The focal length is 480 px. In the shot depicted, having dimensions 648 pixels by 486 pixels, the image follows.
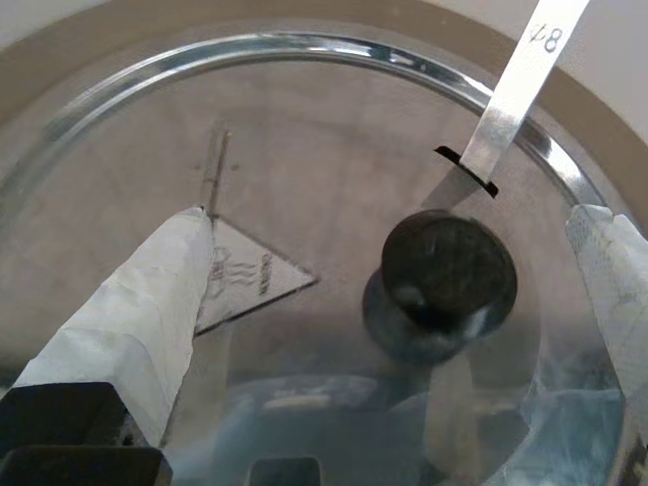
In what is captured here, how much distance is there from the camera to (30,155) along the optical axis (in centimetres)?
17.2

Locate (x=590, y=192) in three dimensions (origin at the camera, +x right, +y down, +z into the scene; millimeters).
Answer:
(111, -21, 193)

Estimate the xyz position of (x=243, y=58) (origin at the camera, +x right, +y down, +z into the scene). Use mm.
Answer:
(-34, -79, 207)

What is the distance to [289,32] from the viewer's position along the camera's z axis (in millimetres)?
217

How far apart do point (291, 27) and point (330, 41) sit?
0.020 metres

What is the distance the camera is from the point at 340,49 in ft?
0.701

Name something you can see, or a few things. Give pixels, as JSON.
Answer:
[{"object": "black knob", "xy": [445, 271]}]

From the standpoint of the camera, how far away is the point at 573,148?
202 millimetres

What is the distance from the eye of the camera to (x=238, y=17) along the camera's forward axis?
22.4cm

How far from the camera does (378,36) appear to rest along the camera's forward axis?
8.75 inches

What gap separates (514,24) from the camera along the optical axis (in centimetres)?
25.5

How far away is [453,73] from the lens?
8.37 inches
